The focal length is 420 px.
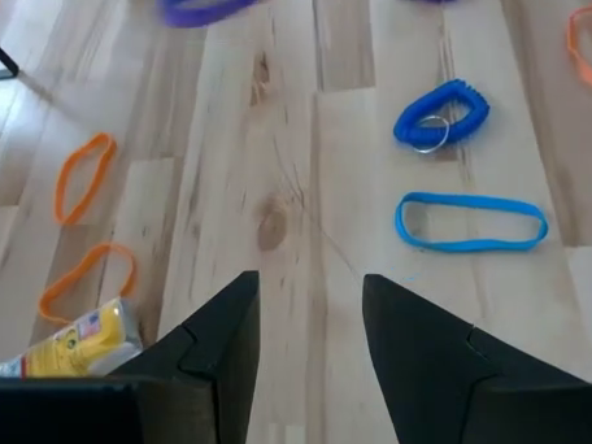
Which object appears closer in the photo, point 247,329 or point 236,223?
point 247,329

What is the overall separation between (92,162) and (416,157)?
0.756ft

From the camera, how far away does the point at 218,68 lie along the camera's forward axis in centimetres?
32.5

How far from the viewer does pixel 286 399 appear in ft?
0.701

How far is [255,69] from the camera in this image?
317 mm

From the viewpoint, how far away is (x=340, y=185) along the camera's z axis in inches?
10.30

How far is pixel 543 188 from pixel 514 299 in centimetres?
6.6

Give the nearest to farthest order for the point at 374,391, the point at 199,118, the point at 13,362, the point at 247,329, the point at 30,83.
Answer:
the point at 247,329, the point at 374,391, the point at 13,362, the point at 199,118, the point at 30,83

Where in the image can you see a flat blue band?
(473,221)

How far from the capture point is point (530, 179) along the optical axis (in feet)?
0.791

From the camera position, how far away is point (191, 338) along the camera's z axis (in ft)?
0.228

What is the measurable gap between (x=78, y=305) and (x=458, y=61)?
0.294 metres

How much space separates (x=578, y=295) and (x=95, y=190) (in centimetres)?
30.0

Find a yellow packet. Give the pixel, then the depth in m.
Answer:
[75,351], 0.220 m

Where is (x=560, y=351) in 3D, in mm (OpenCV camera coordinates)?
(123, 60, 202)

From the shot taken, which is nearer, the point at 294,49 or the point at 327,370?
the point at 327,370

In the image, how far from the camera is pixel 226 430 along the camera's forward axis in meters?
0.068

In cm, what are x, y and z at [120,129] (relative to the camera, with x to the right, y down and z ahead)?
(-13.6, -7.2, 31.7)

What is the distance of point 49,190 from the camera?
0.304 m
